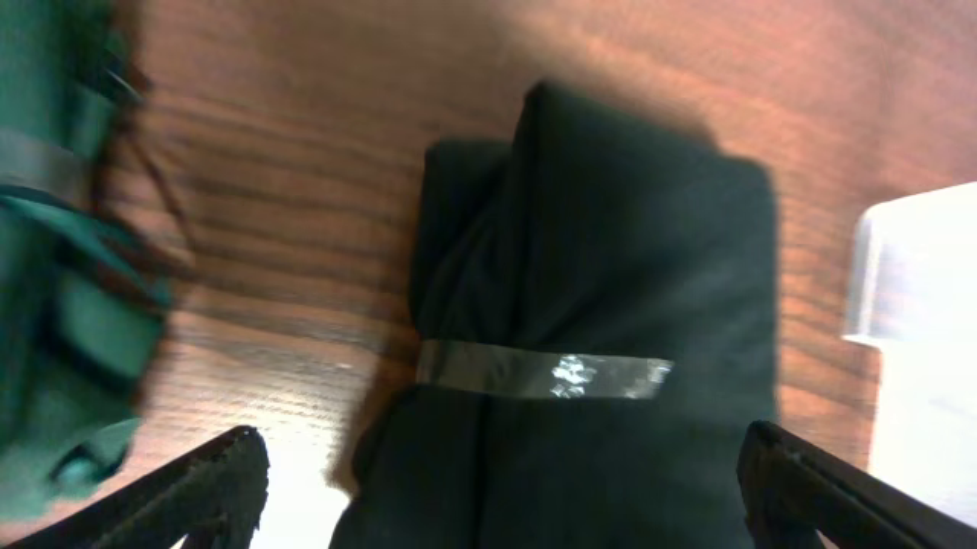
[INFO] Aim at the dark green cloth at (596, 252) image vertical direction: Up.
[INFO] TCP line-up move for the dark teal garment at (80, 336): Left 10 centimetres, then up 1 centimetre.
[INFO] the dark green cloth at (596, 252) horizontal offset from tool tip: Right 3 centimetres.
